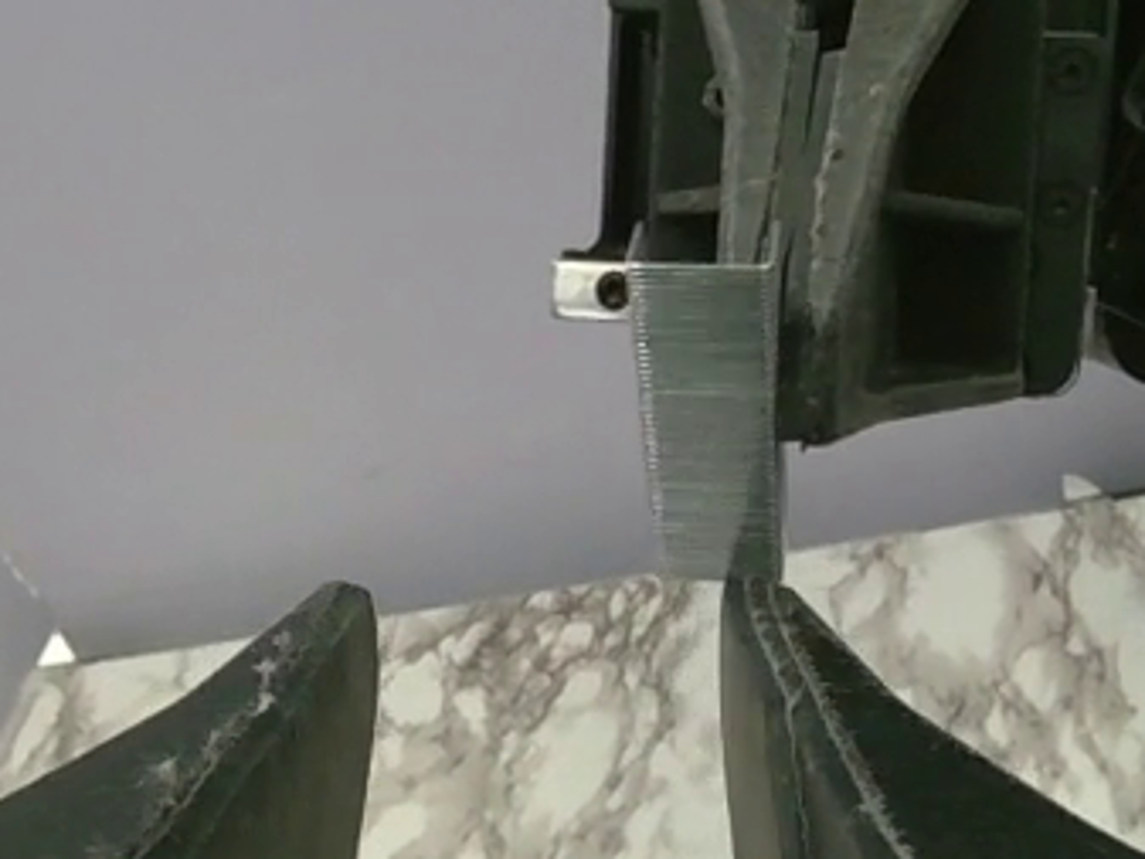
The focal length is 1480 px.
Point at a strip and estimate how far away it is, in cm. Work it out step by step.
Location: (708, 419)
Edge pixels: (645, 423), (774, 418)
Apparent size = √((774 − 645)² + (423 − 418)²) = 129 px
True size ≈ 1.2 cm
Distance = focal length × true size ÷ apparent size = 1480 × 1.2 ÷ 129 = 13.8 cm
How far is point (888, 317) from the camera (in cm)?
18.8
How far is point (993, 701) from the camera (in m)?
0.72
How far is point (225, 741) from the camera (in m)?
0.10
